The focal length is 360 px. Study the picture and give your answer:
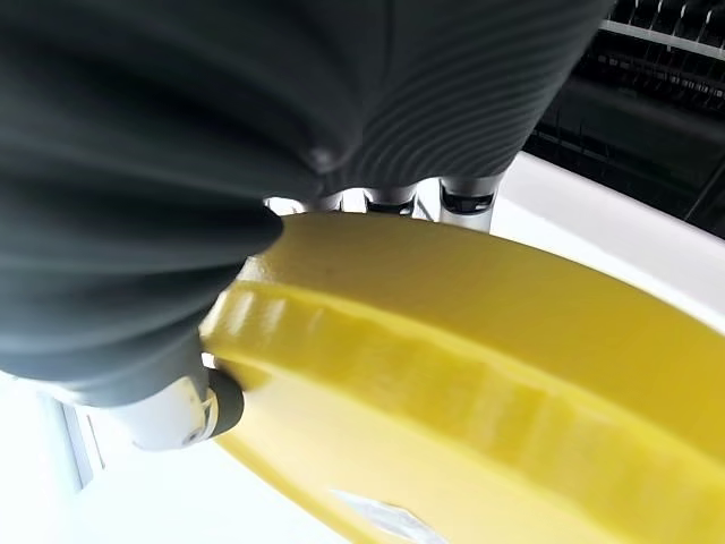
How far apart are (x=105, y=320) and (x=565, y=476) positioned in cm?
9.1

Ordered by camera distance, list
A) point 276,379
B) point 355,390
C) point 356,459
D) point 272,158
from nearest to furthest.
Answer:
point 272,158 < point 355,390 < point 276,379 < point 356,459

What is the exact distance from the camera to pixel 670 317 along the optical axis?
0.077 meters

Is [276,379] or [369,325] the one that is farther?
[276,379]

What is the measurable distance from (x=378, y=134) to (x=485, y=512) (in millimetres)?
161

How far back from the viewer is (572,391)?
7.2 cm

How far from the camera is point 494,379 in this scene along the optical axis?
78 millimetres

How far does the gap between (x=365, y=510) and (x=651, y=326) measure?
0.201 m

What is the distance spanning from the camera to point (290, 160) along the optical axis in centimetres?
6.3

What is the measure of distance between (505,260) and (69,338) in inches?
3.54

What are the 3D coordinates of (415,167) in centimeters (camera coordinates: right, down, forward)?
(1.7, -3.1, 9.0)

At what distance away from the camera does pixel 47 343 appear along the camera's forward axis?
60mm

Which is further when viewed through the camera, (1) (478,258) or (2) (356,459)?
(2) (356,459)

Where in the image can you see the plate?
(510,375)

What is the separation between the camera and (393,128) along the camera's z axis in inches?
3.01

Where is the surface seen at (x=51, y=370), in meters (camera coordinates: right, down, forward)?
(-0.053, 0.015, 0.065)

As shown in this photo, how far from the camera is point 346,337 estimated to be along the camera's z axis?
0.287ft

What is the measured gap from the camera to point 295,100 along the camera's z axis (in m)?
0.056
